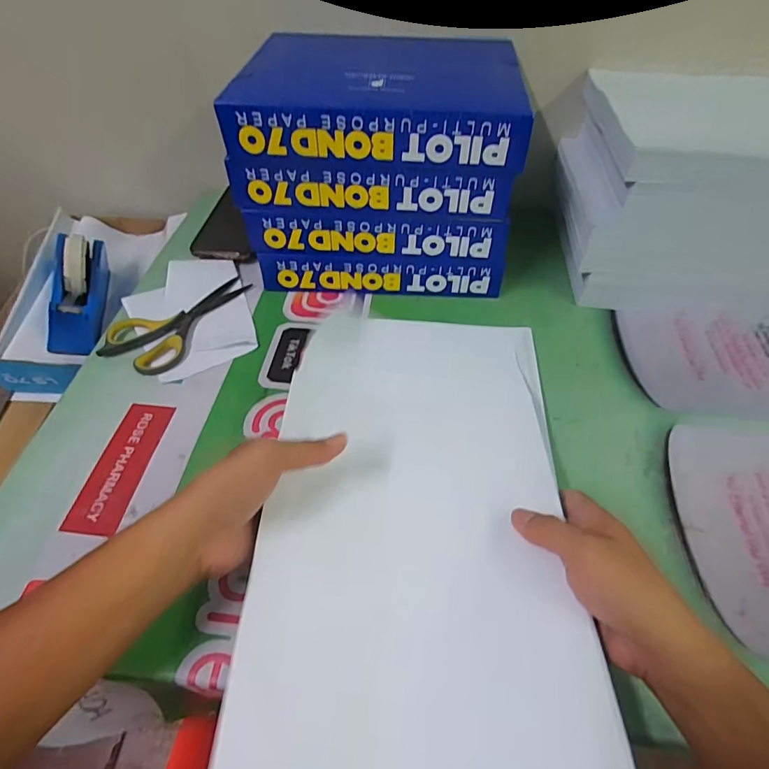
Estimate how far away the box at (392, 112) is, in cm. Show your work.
Edges: (219, 94), (533, 112)
Actual size across the view ≈ 32.0 cm
Size in the image = √((533 − 219)² + (112 − 94)²) = 315 px
Focal length ≈ 460 px
Distance from the camera = focal length × actual size ÷ size in the image = 460 × 32.0 ÷ 315 = 46.7 cm
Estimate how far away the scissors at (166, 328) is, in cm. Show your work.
Edges: (102, 345), (251, 288)
Actual size across the view ≈ 17.5 cm
Size in the image = √((251 − 102)² + (345 − 288)²) = 160 px
Distance from the camera = focal length × actual size ÷ size in the image = 460 × 17.5 ÷ 160 = 50.3 cm
